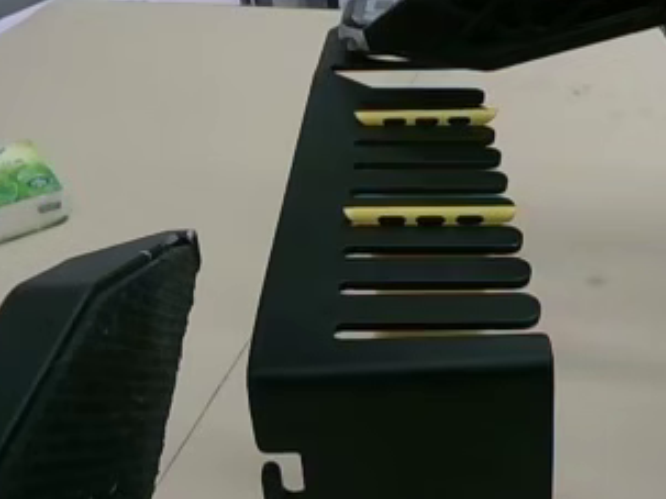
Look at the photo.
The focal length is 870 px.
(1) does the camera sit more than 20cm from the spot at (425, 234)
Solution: No.
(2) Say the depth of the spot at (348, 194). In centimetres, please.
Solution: Relative to the camera, the spot at (348, 194) sits at a depth of 15.0cm.
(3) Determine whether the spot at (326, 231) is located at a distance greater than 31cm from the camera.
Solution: No.
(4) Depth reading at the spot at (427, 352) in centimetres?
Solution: The range from the camera to the spot at (427, 352) is 11.7cm.
